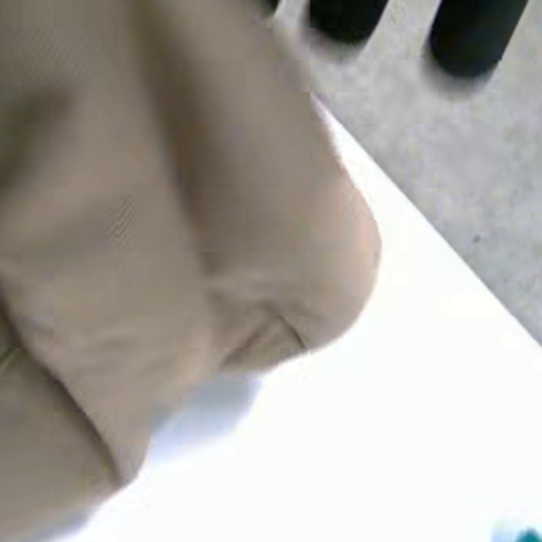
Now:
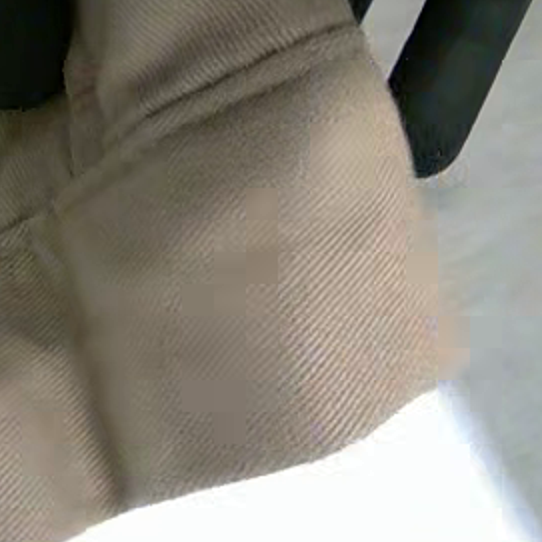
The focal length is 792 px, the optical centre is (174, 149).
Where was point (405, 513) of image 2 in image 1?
[382, 284]
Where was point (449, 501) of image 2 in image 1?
[420, 276]
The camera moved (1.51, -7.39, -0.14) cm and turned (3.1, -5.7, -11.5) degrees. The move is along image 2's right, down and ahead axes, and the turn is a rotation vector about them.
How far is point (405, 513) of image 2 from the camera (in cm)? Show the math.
Same point in image 1: (382, 284)
Lens distortion: small
With the camera's turn undone = (382, 284) rotated by (-3.1, 5.7, 11.5) degrees = (434, 382)
Disparity in y = 382 − 513 = -131 px
Pixels from centre = 382 − 149 = 233 px
Depth = (focal length × move down − pixels from centre × move ahead) / disparity = (792 × (-7.39) − 233 × (-0.14)) / (-131) = (-5852.88 − (-32.62)) / (-131) = -5820.26 / (-131) = 44.4 cm
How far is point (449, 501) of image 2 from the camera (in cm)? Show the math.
Same point in image 1: (420, 276)
Lens distortion: small
With the camera's turn undone = (420, 276) rotated by (-3.1, 5.7, 11.5) degrees = (476, 383)
Disparity in y = 383 − 501 = -118 px
Pixels from centre = 383 − 149 = 234 px
Depth = (focal length × move down − pixels from centre × move ahead) / disparity = (792 × (-7.39) − 234 × (-0.14)) / (-118) = (-5852.88 − (-32.76)) / (-118) = -5820.12 / (-118) = 49.3 cm
